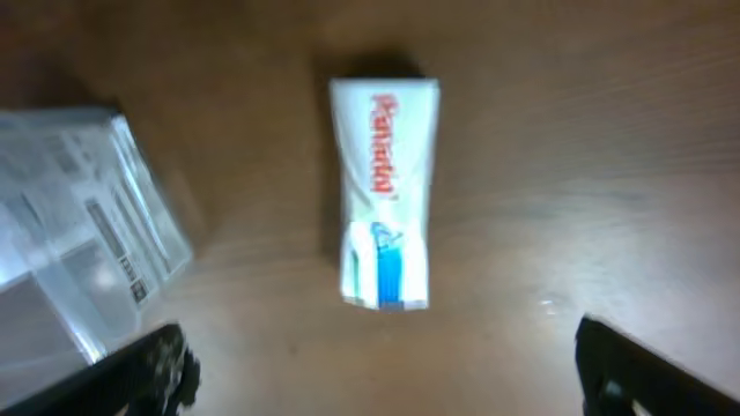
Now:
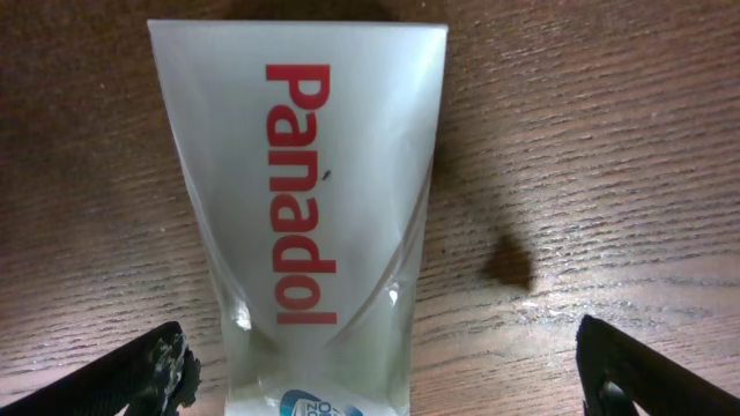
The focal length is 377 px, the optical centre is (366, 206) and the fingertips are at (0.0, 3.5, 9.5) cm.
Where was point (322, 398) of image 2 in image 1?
[386, 225]
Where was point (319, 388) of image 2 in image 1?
[385, 221]
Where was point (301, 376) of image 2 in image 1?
[378, 215]
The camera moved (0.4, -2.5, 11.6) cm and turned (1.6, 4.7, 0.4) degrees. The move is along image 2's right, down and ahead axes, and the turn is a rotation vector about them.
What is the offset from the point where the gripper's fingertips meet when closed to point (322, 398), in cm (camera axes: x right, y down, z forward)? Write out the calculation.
Same point in image 1: (386, 225)
Lens distortion: small
Without the rotation = (386, 225) rotated by (-1.6, -4.7, -0.4) degrees = (355, 236)
Disparity in y = 236 - 398 = -162 px
Pixels from centre = 236 - 206 = 30 px
Depth = (focal length * move down - pixels from centre * move ahead) / disparity = (377 * (-2.5) - 30 * 11.6) / (-162) = (-942.5 - 348) / (-162) = -1290.5 / (-162) = 8.0 cm
Right of the camera = (x - centre x) * depth / focal length = (322 - 366) * 8.0 / 377 = -0.9 cm
Down from the camera = (y - centre y) * depth / focal length = (398 - 206) * 8.0 / 377 = 4.1 cm
Offset = (right, down, depth) - fingertips = (-0.9, 4.1, 8.0) - (0.0, 3.5, 9.5) = (-0.9, 0.6, -1.5) cm
If I closed now, would that point be between the fingertips? yes
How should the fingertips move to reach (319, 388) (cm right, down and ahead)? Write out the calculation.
Same point in image 1: (385, 221)
Lens distortion: small
Without the rotation = (385, 221) rotated by (-1.6, -4.7, -0.4) degrees = (354, 232)
Disparity in y = 232 - 388 = -156 px
Pixels from centre = 232 - 206 = 26 px
Depth = (focal length * move down - pixels from centre * move ahead) / disparity = (377 * (-2.5) - 26 * 11.6) / (-156) = (-942.5 - 301.6) / (-156) = -1244.1 / (-156) = 8.0 cm
Right of the camera = (x - centre x) * depth / focal length = (319 - 366) * 8.0 / 377 = -1.0 cm
Down from the camera = (y - centre y) * depth / focal length = (388 - 206) * 8.0 / 377 = 3.9 cm
Offset = (right, down, depth) - fingertips = (-1.0, 3.9, 8.0) - (0.0, 3.5, 9.5) = (-1.0, 0.4, -1.5) cm
If I closed now, would that point be between the fingertips? yes
